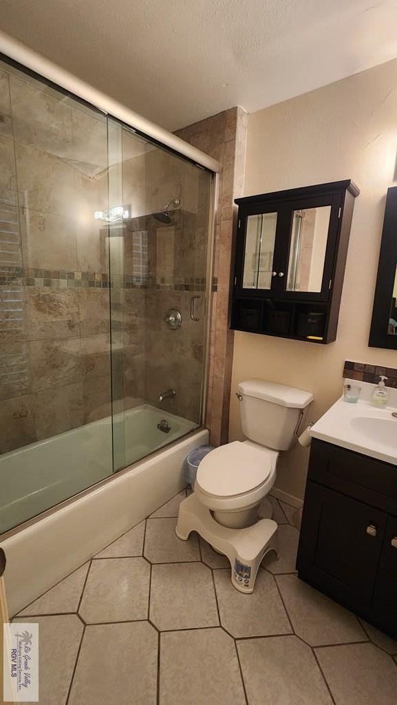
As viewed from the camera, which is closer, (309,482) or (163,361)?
(309,482)

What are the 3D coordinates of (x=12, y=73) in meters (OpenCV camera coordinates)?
(-0.70, -1.05, 1.20)

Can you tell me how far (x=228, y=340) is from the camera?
2104 millimetres

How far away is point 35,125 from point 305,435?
6.89 feet

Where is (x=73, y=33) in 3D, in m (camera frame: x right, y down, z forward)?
(-0.54, -1.39, 1.39)

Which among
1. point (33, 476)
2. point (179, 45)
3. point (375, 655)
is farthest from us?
point (33, 476)

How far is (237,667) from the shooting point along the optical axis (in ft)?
3.77

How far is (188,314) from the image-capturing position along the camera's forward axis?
2199 mm

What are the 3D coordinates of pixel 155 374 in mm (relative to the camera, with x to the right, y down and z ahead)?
(-320, 160, 2363)

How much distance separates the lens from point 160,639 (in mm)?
1218

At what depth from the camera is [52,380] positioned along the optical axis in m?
2.06

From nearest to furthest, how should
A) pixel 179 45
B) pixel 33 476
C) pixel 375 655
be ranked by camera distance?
pixel 375 655 → pixel 179 45 → pixel 33 476

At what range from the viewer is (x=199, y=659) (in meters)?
1.17

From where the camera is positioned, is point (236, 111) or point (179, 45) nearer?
point (179, 45)

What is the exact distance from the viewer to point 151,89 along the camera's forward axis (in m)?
1.74

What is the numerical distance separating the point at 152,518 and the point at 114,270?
147 centimetres

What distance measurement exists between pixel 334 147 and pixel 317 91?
1.04 ft

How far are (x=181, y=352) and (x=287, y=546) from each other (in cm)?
132

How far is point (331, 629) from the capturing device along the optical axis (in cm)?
129

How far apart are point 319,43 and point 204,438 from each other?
2165 mm

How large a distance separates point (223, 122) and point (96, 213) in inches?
37.1

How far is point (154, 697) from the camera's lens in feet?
3.44

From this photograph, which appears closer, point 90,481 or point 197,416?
point 90,481
